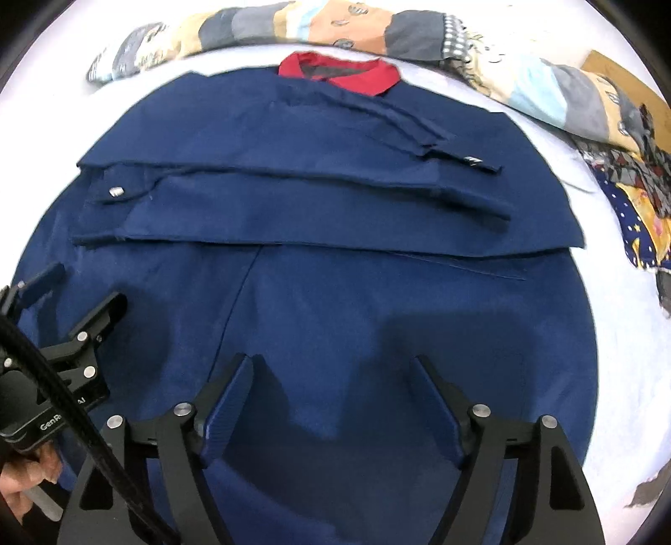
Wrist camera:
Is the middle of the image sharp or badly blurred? Fairly sharp
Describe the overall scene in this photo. A navy blue garment with a red collar lies folded on a white surface, with a patterned, padded strip of fabric curving behind it. Black gripper jaws reach in from the bottom edge, and another gripper with a hand beside it shows at the left.
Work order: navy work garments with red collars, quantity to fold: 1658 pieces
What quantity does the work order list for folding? The work order lists 1658 pieces.
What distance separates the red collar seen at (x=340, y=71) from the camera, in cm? ~25.9 centimeters
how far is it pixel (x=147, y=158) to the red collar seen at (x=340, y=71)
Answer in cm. ~26.7 centimeters
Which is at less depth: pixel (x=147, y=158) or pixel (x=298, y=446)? pixel (x=298, y=446)
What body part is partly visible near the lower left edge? A human hand
